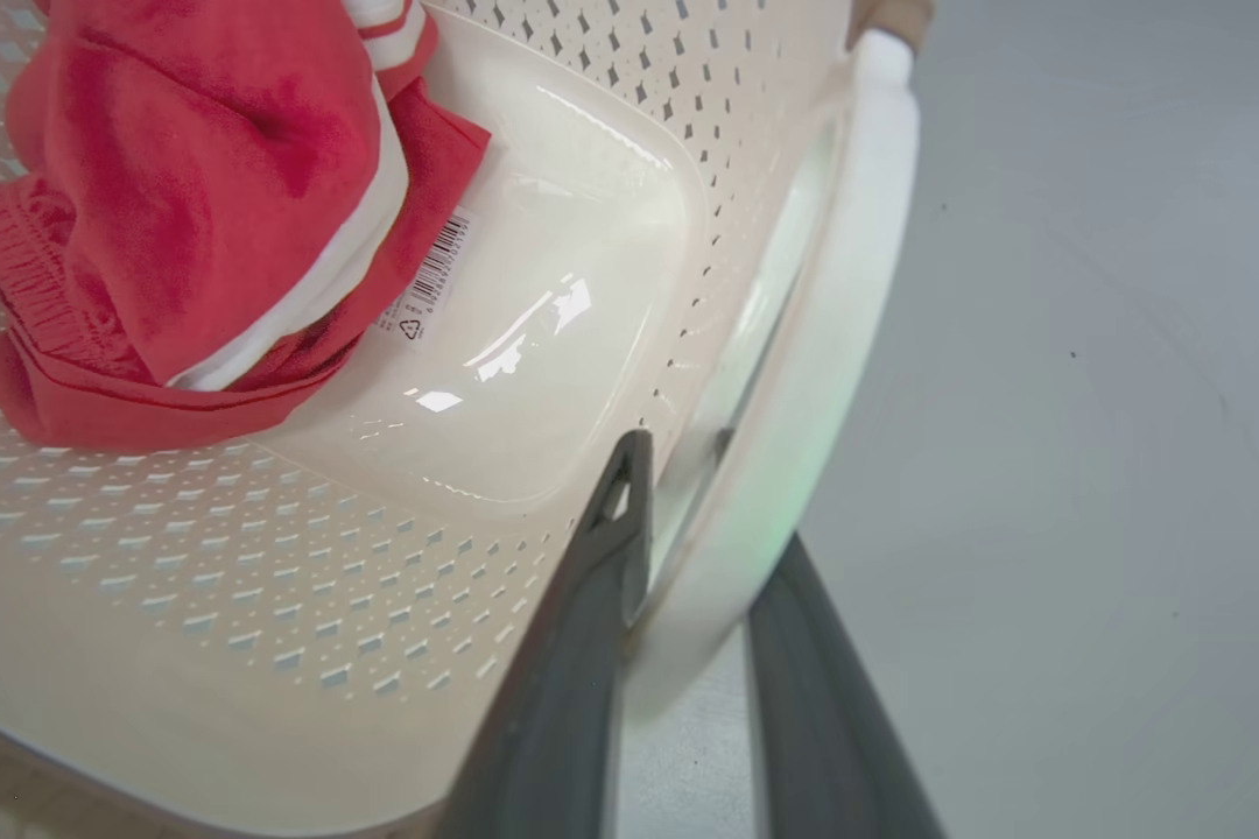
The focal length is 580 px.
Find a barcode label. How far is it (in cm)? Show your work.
Position in the image: (409, 312)
Endpoints: (396, 339), (474, 215)
Size in the image = sqrt((474 - 396)^2 + (339 - 215)^2) = 146 px
Actual size ≈ 6.4 cm
Distance from the camera = focal length * actual size / size in the image = 580 * 6.4 / 146 = 25.4 cm
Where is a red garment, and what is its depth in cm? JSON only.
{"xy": [196, 126], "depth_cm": 17.2}
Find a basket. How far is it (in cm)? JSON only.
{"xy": [227, 613], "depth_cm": 16.8}
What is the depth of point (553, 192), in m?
0.253
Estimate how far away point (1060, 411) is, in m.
0.260
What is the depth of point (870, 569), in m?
0.264
